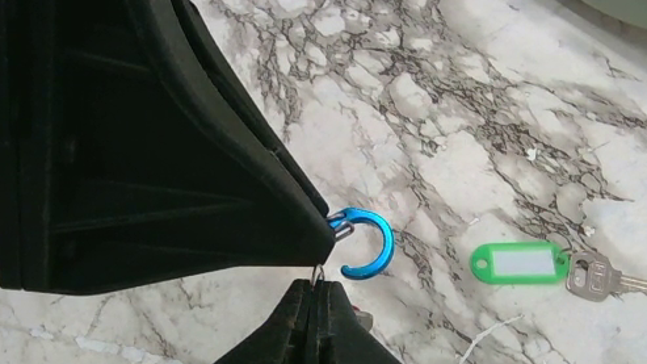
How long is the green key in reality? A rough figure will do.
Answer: approximately 5 cm
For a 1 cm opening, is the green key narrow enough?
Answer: no
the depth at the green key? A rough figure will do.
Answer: approximately 26 cm
